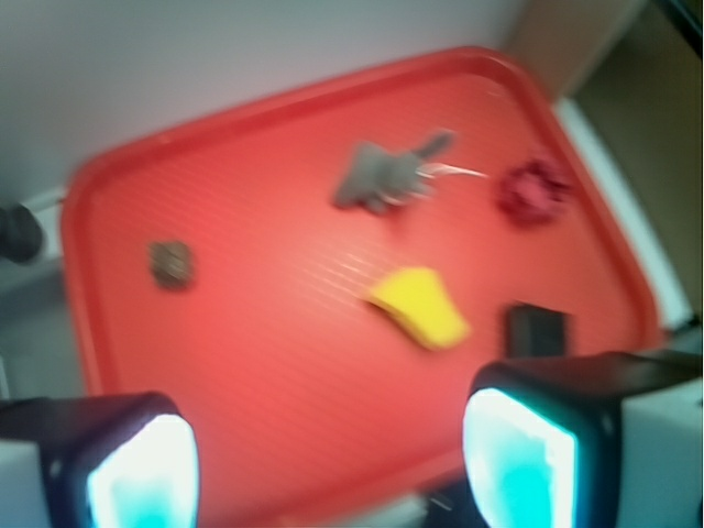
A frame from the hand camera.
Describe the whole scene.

A red tray with raised, rounded edges holds a few small, spread-out objects: a grey toy-like figure with pale tusk-like parts, a yellow piece, a crinkly dark red item, a small brown lump and a dark block. Two dark gripper fingers with glowing cyan-white pads reach in from the bottom of the view. The picture is somewhat blurry, with a pale grey surface behind the tray.

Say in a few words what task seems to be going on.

Picking up small objects

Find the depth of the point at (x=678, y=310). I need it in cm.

30.2cm, roughly.

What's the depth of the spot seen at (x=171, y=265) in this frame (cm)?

Approximately 26.8cm.

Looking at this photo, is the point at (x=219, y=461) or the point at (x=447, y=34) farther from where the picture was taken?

The farther one is the point at (x=447, y=34).

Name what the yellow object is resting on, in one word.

Tray

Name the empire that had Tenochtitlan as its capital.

Tenochtitlan was the capital of the Aztec Empire.

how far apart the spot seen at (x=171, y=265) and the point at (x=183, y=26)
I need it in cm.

Straight line: 16.8cm.

